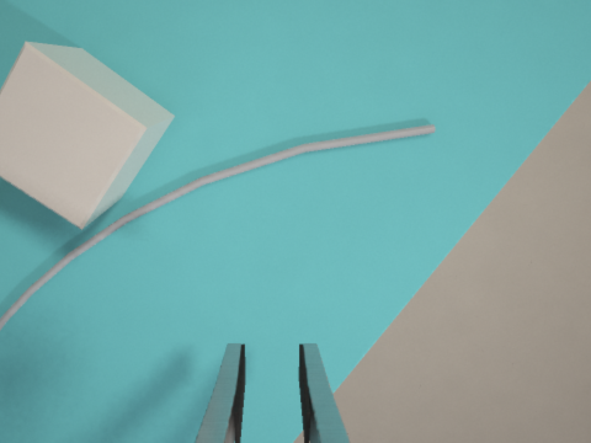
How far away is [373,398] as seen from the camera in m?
1.024

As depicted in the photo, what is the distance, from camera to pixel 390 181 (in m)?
0.214

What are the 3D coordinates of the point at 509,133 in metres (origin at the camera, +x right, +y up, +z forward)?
(0.097, 0.040, 0.209)

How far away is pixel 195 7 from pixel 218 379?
0.151 meters

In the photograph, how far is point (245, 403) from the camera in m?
0.252

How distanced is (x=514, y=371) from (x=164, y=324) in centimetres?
99.3

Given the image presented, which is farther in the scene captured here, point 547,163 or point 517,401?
point 517,401

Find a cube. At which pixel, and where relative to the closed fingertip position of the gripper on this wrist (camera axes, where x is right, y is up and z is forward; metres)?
(68, 131), offset (-0.071, 0.089, -0.027)

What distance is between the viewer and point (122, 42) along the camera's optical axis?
0.188m

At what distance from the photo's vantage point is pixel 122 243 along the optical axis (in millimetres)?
218

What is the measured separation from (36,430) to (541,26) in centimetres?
33.5

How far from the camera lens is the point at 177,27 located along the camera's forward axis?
0.188 metres

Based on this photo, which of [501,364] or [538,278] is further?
[501,364]

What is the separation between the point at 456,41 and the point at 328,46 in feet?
0.180

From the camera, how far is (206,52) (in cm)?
19.1

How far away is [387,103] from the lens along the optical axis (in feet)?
0.663

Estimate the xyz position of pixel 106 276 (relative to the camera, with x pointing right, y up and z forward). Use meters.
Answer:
(-0.098, -0.028, 0.223)

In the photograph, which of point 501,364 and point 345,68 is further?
point 501,364
